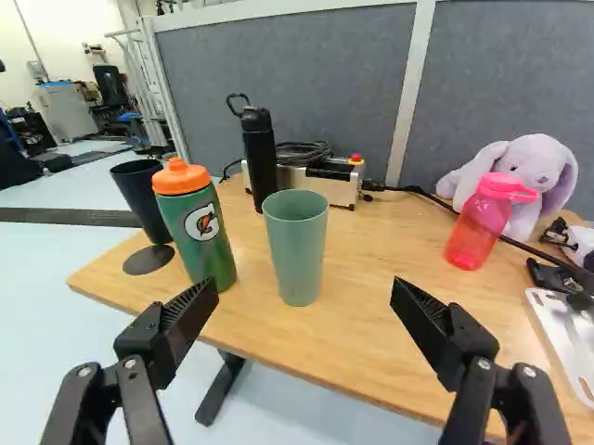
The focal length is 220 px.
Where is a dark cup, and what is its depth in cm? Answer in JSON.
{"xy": [133, 175], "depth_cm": 37.6}
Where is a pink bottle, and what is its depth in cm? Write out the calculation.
Pixel: (485, 213)
Edges: (448, 261), (516, 178)
Size in the image = √((516 - 448)² + (261 - 178)²) = 107 px
Physical size ≈ 17.0 cm
Depth = focal length × physical size / size in the image = 220 × 17.0 / 107 = 35.0 cm
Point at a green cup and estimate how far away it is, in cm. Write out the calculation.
Pixel: (295, 213)
Edges: (295, 189), (295, 305)
Size in the image = 305 - 189 = 116 px
Physical size ≈ 17.4 cm
Depth = focal length × physical size / size in the image = 220 × 17.4 / 116 = 33.0 cm
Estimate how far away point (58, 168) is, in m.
3.020
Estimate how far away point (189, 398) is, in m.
0.778
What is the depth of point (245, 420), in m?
0.722
